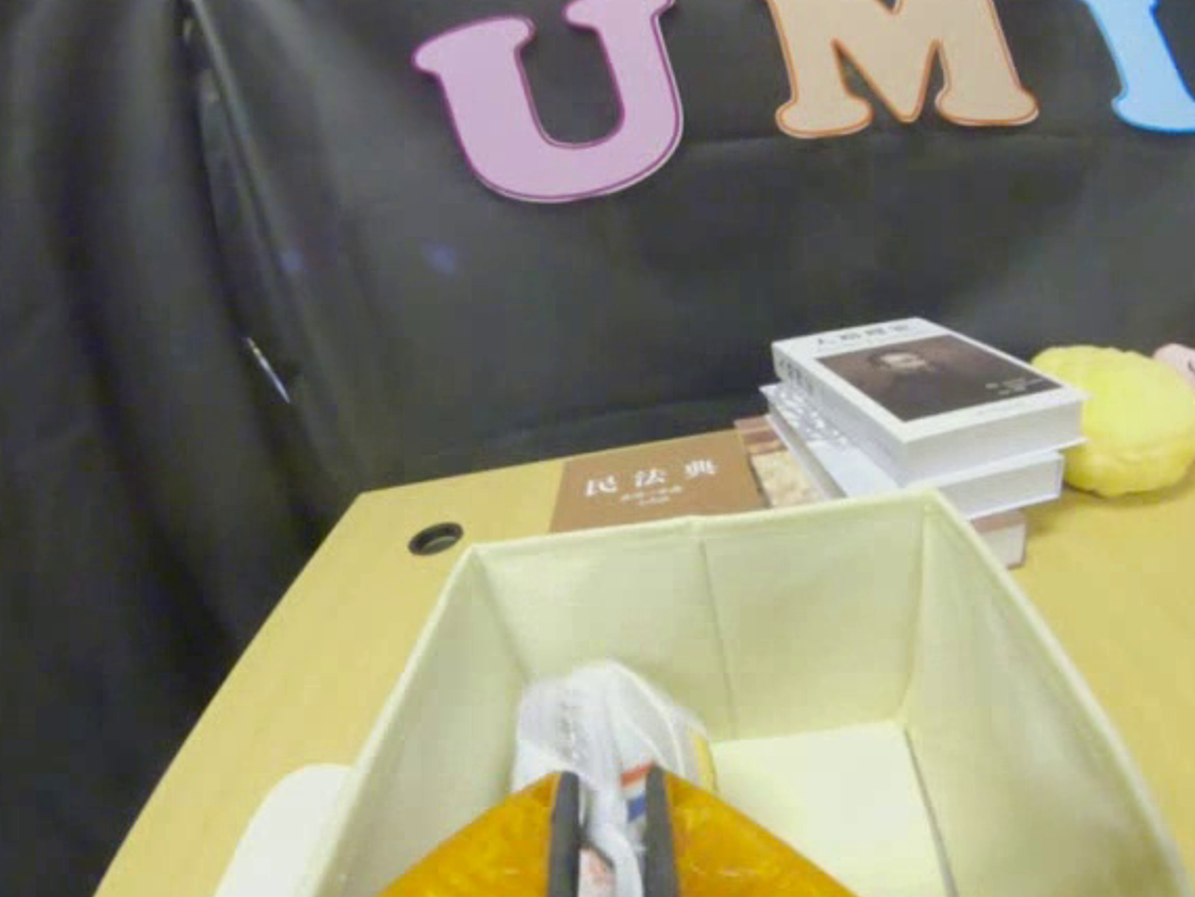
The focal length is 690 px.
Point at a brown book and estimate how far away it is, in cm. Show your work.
Position in the image: (659, 483)
Edge pixels: (558, 490), (754, 469)
Size in the image = √((754 - 558)² + (490 - 469)²) = 197 px
Actual size ≈ 17.7 cm
Depth = focal length × actual size / size in the image = 690 × 17.7 / 197 = 62.0 cm
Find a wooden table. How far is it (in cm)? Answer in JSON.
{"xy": [1193, 615], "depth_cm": 35.2}
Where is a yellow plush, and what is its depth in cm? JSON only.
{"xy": [1120, 422], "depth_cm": 45.3}
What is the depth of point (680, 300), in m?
0.86
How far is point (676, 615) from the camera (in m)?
0.29
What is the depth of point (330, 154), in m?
0.75
